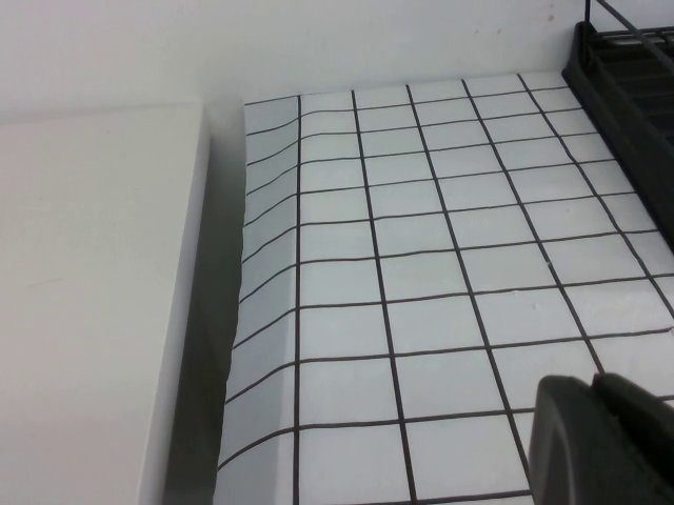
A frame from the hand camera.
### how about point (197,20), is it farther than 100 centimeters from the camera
Nope

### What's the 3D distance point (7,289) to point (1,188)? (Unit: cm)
Roughly 11.7 centimeters

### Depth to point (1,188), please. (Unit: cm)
Roughly 44.7 centimeters

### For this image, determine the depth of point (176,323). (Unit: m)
Roughly 0.337 meters

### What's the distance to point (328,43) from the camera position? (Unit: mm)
Roughly 485 millimeters

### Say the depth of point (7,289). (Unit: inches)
Roughly 14.3 inches

